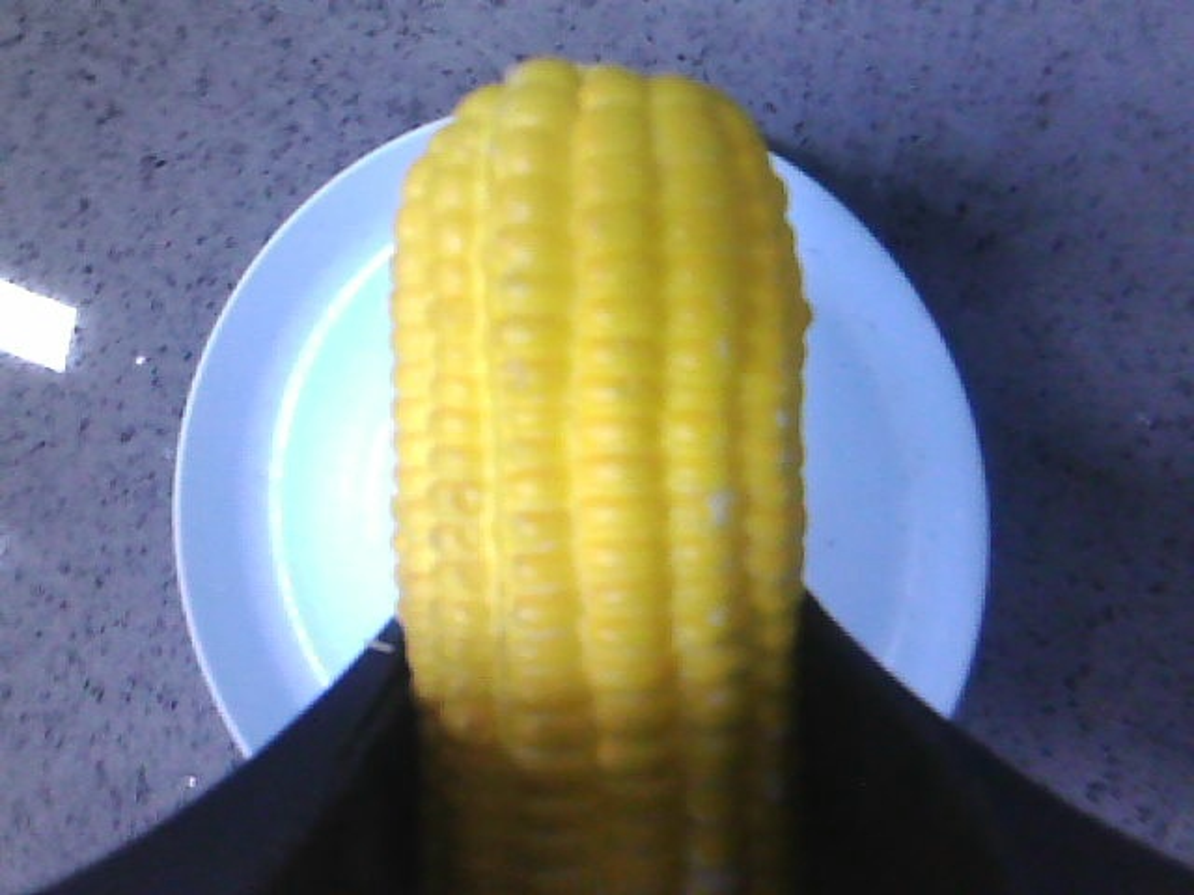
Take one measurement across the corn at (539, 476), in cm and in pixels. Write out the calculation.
Real size ≈ 4.0 cm
Endpoints: (398, 475), (799, 479)
Apparent size = √((799 - 398)² + (479 - 475)²) = 401 px
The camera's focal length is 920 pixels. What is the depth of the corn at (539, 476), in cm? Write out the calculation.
Depth = focal length × real size / apparent size = 920 × 4.0 / 401 = 9.2 cm
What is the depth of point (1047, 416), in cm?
19.8
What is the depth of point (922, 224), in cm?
20.6
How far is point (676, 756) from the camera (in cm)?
8.4
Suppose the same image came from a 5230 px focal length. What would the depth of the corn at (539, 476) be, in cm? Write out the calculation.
Depth = focal length × real size / apparent size = 5230 × 4.0 / 401 = 52.2 cm
